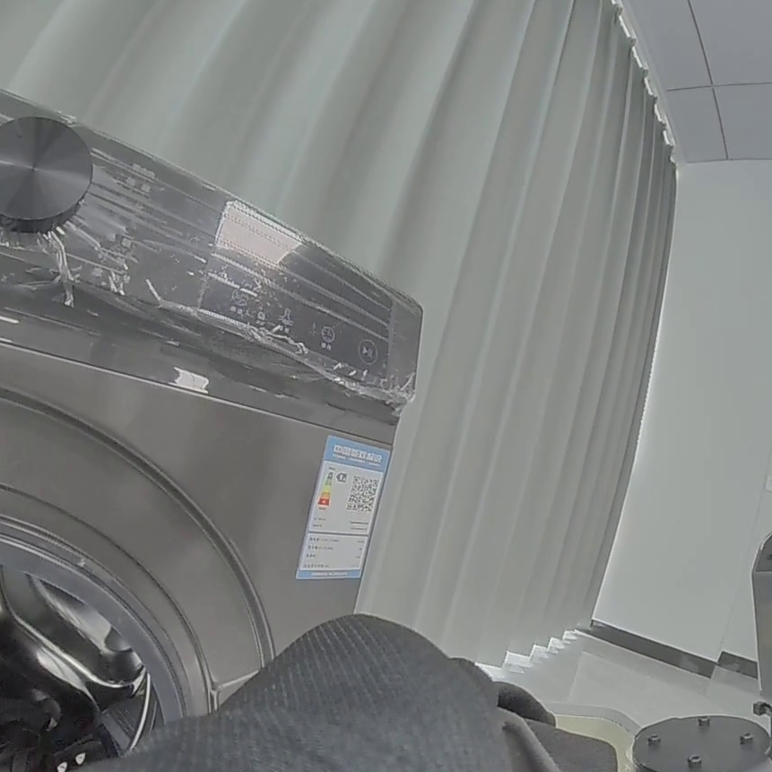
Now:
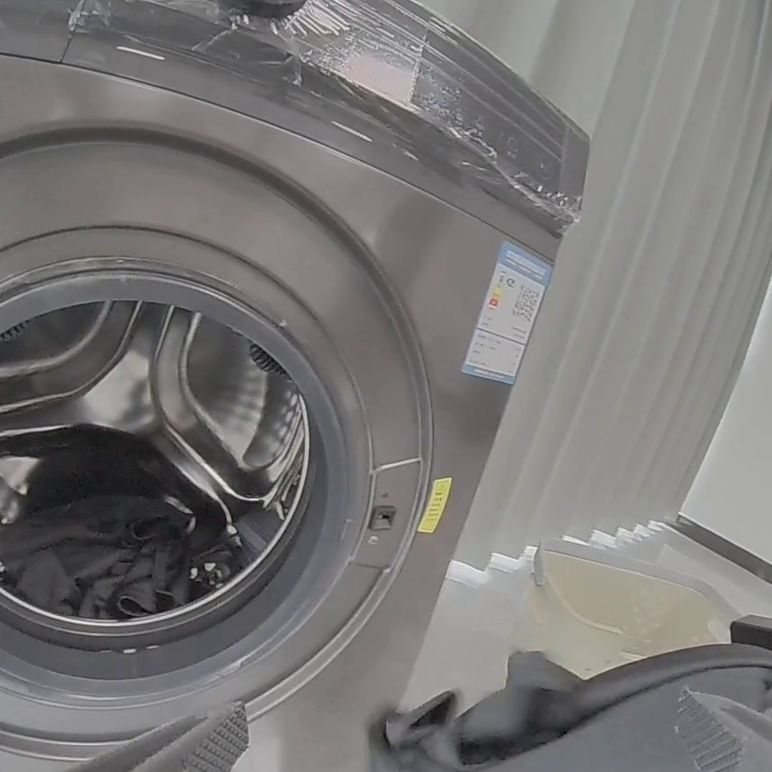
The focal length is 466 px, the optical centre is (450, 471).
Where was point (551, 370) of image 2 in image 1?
[437, 508]
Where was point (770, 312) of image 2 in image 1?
[651, 414]
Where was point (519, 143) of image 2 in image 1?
[336, 331]
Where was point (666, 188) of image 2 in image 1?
[536, 316]
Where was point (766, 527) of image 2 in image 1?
[679, 620]
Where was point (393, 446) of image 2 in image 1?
[230, 663]
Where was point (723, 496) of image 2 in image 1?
[632, 595]
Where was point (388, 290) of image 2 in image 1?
[198, 511]
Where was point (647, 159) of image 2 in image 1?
[515, 290]
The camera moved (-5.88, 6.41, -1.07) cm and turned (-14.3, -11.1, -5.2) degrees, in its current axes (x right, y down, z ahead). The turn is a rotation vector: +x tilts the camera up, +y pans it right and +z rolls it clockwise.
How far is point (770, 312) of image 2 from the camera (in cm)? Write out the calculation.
Match in image 1: (651, 414)
Lens distortion: too large to triangulate
Depth by eye ≈ 196.4 cm
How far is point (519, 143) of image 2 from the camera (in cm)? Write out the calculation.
Match in image 1: (336, 331)
Lens distortion: too large to triangulate
Depth by eye ≈ 29.8 cm
